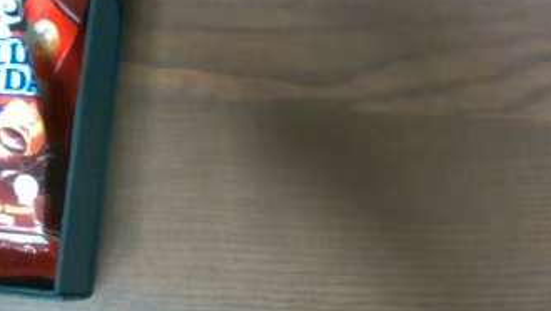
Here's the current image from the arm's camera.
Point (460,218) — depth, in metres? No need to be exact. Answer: 0.35 m
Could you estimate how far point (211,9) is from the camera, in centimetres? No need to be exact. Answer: 35 cm
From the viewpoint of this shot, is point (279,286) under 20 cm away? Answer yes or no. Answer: no
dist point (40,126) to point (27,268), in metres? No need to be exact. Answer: 0.08 m
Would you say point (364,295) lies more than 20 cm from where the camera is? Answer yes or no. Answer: yes
